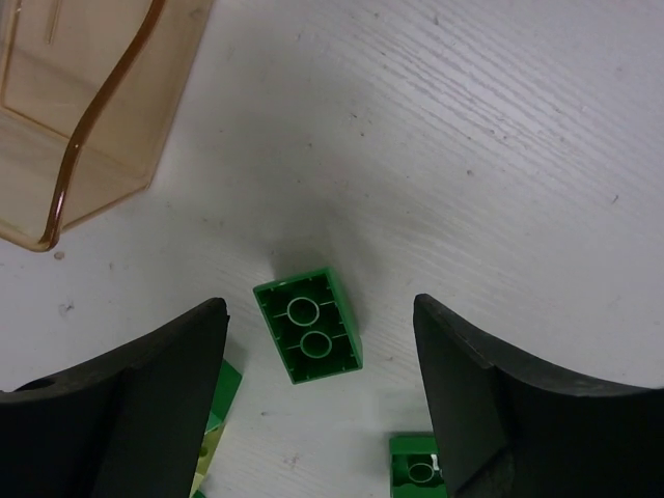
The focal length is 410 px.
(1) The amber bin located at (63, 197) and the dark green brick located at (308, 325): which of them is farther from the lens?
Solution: The dark green brick
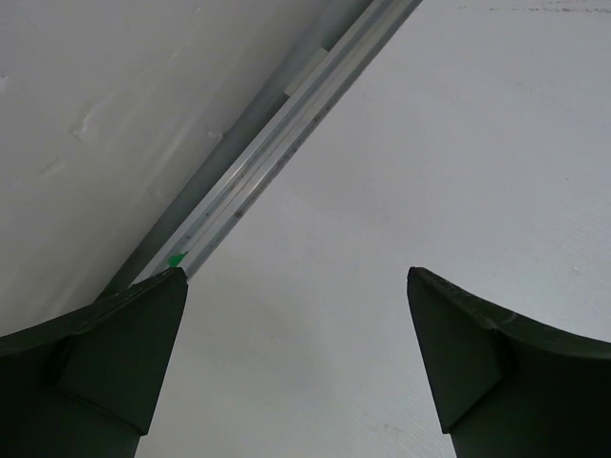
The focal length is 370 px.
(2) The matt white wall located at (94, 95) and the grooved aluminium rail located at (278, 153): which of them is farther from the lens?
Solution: The grooved aluminium rail
